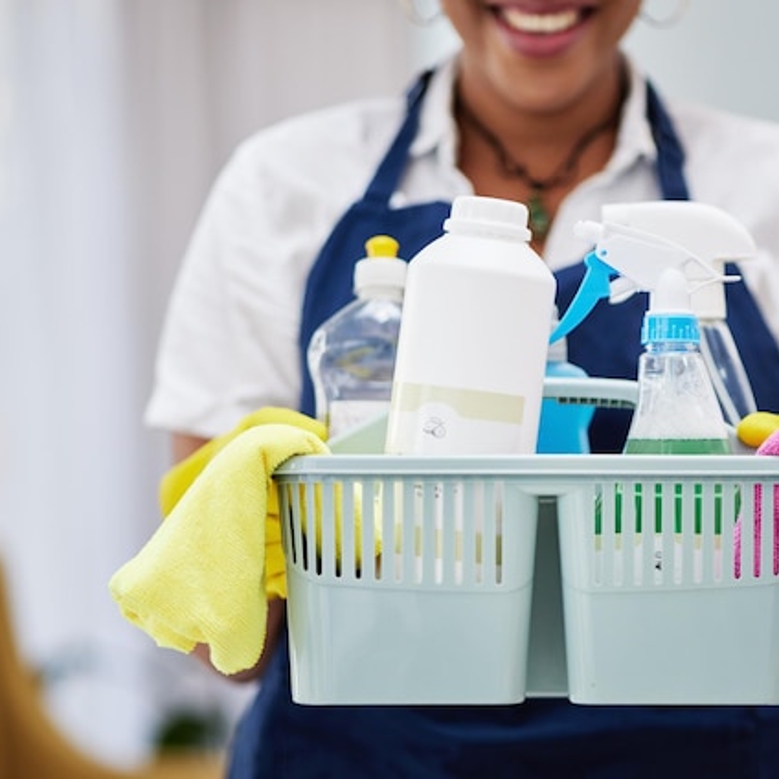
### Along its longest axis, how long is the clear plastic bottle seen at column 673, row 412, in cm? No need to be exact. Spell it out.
Eighteen centimetres

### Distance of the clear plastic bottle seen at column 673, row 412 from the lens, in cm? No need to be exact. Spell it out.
One hundred twenty-three centimetres

